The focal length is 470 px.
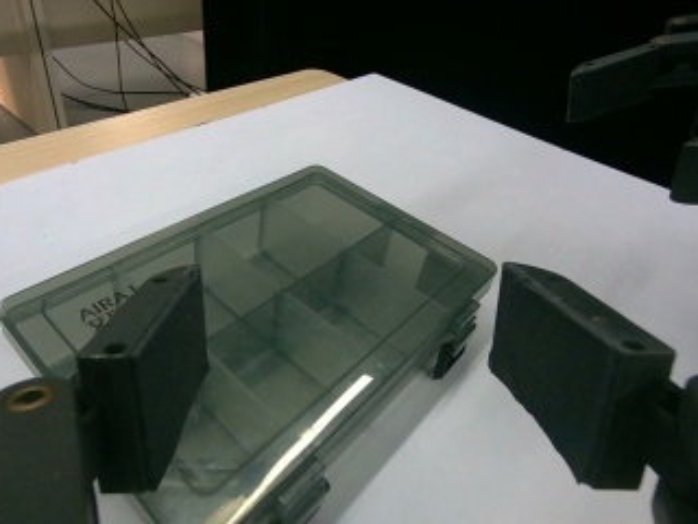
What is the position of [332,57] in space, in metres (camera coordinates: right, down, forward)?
(-0.045, -0.535, 1.234)

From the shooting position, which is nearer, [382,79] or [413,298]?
[413,298]

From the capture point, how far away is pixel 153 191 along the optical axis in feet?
1.100

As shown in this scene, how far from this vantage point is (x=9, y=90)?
1621 mm

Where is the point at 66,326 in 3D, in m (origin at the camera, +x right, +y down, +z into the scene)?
(-0.113, 0.026, 0.180)

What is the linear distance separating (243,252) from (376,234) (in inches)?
3.11

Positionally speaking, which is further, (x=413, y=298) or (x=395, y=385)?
(x=413, y=298)

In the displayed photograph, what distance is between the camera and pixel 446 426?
0.229 metres

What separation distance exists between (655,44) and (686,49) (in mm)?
12

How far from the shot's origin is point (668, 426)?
0.220ft

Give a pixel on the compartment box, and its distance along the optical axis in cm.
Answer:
(289, 317), 22.2 cm

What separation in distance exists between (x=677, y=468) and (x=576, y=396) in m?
0.015

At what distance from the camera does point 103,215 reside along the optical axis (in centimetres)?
30.3

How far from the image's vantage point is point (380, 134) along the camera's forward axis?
1.565 ft

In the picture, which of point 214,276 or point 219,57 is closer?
point 214,276

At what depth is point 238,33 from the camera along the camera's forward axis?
1.324m

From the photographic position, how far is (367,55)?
1157 millimetres

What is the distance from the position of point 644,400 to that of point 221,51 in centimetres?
149.7
